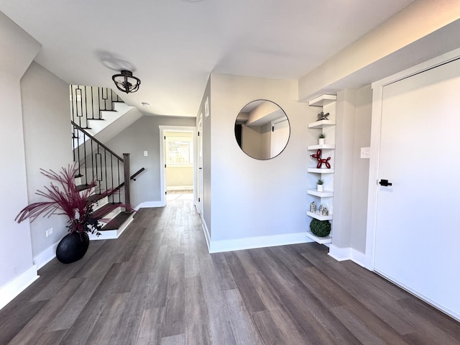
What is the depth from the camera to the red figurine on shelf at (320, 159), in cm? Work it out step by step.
Edge pixels: (311, 157), (330, 157)
Physical size across the line of sight ≈ 26.8 cm
Apparent size = 330 - 311 = 19 px
Focal length ≈ 200 px
Distance from the camera = focal length * physical size / apparent size = 200 * 26.8 / 19 = 282.1 cm
